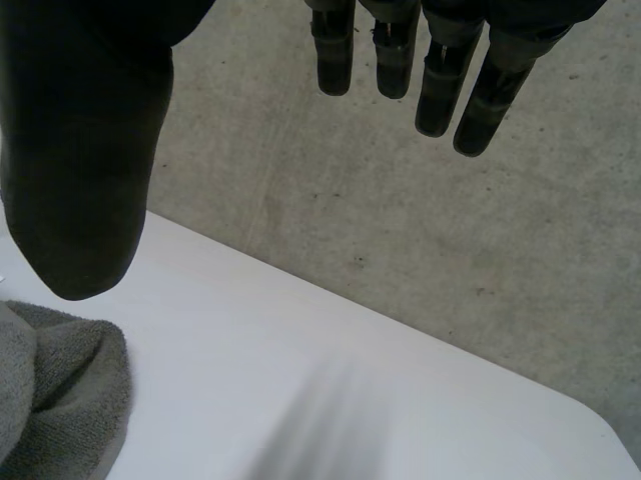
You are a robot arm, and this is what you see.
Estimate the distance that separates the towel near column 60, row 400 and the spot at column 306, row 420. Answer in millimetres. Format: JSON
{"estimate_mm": 230}
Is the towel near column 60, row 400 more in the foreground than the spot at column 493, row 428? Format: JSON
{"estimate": true}
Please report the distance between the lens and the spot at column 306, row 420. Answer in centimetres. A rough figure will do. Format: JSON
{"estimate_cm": 42}
